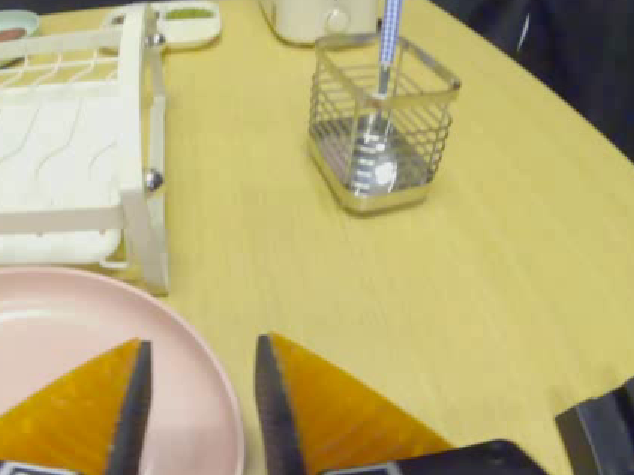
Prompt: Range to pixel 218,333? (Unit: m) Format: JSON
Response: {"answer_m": 0.26}

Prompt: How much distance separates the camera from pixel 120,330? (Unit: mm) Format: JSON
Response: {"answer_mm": 226}

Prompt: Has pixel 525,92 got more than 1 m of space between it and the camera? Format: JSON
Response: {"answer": false}

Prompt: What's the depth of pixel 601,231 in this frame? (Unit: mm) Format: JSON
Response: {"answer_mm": 345}

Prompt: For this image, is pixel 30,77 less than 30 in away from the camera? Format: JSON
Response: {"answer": true}

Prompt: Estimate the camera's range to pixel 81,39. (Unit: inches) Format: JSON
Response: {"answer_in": 14}

